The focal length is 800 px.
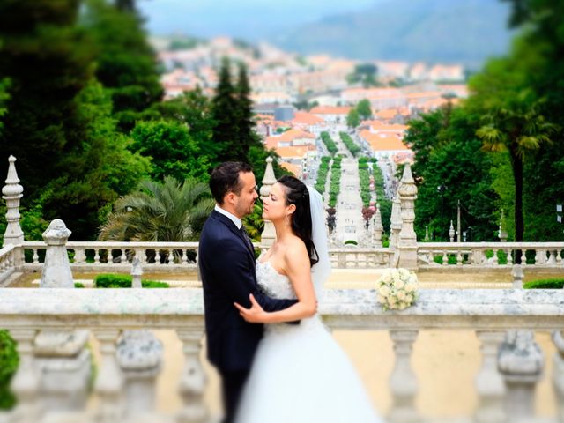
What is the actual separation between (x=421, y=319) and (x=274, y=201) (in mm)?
890

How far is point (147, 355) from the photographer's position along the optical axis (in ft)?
10.7

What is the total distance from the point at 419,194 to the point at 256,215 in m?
8.58

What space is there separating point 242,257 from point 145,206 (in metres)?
13.6

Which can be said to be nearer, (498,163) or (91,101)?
(91,101)

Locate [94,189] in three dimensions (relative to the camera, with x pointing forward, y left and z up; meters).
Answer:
(16.64, 3.90, 0.45)

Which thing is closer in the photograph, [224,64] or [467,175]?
[224,64]

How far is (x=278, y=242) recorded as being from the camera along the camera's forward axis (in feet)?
12.7

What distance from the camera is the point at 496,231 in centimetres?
2675

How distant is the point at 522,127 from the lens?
1244 centimetres

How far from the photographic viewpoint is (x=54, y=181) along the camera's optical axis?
52.4ft

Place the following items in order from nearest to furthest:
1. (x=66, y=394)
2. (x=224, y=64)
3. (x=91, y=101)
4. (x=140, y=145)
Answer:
(x=66, y=394) → (x=224, y=64) → (x=91, y=101) → (x=140, y=145)

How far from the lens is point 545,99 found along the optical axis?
4461mm

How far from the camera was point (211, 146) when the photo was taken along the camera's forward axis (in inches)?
935

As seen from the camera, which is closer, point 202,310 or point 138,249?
point 202,310

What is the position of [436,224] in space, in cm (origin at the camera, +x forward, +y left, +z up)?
(2508, -485, -40)

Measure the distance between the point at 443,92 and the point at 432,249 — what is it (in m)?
8.00

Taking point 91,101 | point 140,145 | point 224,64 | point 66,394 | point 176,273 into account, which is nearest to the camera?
point 66,394

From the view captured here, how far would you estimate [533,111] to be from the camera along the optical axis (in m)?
6.75

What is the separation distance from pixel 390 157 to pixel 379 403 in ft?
55.0

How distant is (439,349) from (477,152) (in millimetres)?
21982

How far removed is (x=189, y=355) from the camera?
3.59m

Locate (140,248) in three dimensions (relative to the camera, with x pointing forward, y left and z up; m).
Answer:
(15.88, 2.81, -0.73)
